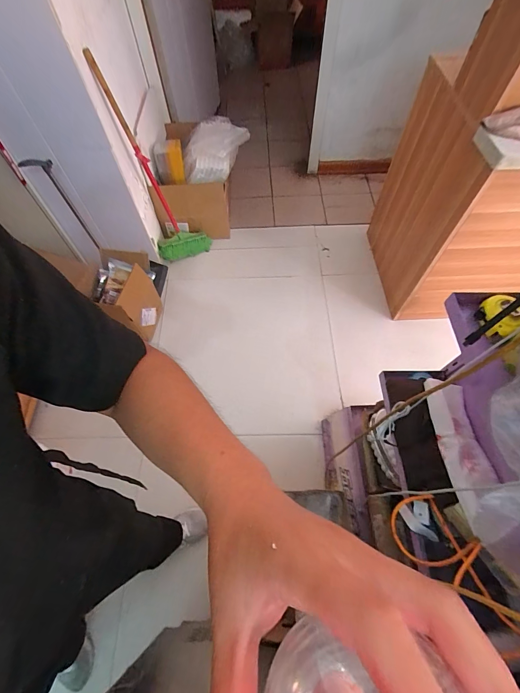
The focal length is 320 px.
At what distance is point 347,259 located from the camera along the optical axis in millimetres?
1590

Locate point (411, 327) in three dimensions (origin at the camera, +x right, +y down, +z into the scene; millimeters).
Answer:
(697, -93, 1487)

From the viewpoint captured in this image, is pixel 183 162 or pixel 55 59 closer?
pixel 55 59

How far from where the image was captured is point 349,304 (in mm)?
1557

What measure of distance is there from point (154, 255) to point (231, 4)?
1057 millimetres

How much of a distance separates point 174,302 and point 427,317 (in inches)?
46.71

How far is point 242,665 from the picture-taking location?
0.424 feet

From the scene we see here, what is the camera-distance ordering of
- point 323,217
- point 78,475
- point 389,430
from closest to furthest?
point 78,475, point 389,430, point 323,217

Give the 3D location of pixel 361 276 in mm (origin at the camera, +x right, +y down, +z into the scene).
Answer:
(488, -343, 1541)

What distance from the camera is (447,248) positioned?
42.46 inches

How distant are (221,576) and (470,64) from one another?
1.559 metres

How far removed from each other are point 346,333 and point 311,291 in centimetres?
26.4

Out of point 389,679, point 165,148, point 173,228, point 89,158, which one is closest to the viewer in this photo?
point 389,679

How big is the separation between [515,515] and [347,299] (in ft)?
4.272

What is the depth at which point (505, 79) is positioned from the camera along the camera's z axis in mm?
852

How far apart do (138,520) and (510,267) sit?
1428mm

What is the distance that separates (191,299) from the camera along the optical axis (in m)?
1.566

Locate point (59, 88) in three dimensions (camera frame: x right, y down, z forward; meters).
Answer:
(-0.552, -0.711, 0.838)

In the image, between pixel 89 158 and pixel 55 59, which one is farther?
pixel 89 158

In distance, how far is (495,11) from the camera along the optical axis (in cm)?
87.8

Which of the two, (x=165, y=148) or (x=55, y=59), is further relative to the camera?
(x=165, y=148)

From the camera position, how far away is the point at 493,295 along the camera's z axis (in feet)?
1.687

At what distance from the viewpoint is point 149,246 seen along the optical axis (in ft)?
4.539
